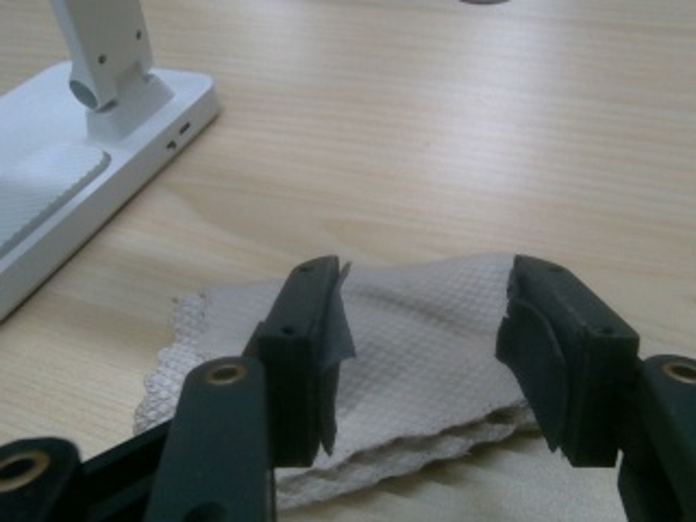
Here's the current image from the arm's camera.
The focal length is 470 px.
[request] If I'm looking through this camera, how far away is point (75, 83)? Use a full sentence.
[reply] The camera's distance to point (75, 83) comes out to 21.6 centimetres.
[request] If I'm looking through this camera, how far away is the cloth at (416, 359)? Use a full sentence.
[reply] The camera's distance to the cloth at (416, 359) comes out to 14.4 centimetres.
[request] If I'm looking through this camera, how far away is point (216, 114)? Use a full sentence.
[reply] The camera's distance to point (216, 114) comes out to 26.5 centimetres.
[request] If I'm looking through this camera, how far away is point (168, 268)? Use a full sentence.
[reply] The camera's distance to point (168, 268) comes out to 19.9 centimetres.
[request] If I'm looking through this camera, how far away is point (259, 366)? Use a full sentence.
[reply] The camera's distance to point (259, 366) comes out to 6.9 centimetres.
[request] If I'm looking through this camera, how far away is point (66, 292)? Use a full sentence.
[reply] The camera's distance to point (66, 292) comes out to 19.7 centimetres.
